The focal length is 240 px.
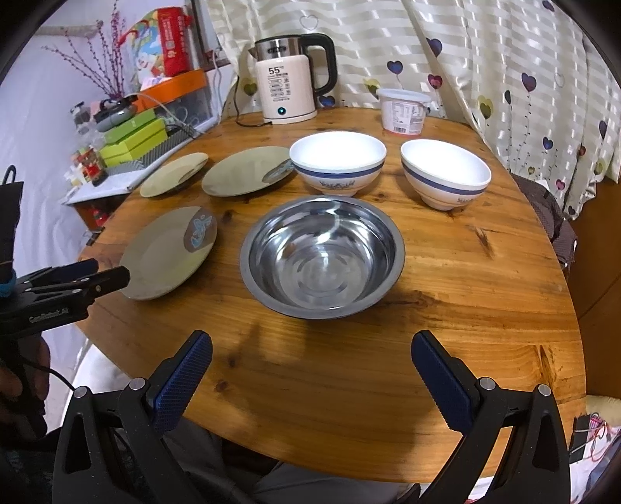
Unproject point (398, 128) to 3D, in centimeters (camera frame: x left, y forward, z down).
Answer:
(-17.8, 40.1, -27.2)

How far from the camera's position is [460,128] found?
462 mm

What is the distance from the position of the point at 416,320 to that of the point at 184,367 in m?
0.162

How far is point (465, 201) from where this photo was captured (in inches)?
8.22

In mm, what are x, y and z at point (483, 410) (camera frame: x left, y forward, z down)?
(-50, 46, 43)

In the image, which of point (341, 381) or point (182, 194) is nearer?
point (341, 381)

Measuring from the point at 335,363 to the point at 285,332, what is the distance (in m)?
0.046

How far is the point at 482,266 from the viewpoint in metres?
0.194

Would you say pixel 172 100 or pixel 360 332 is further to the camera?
pixel 172 100

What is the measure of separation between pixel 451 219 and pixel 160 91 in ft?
2.745

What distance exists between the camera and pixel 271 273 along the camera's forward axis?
194 mm

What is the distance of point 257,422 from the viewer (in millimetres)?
135

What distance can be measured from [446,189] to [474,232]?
0.070 meters

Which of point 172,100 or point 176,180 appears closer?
point 176,180

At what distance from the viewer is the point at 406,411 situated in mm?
129

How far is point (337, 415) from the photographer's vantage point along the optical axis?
0.441 ft

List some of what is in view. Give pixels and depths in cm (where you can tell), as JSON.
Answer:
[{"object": "blue band", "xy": [337, 175]}, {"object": "steel bowl", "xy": [322, 256], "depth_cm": 21.9}]

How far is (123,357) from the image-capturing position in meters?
0.171
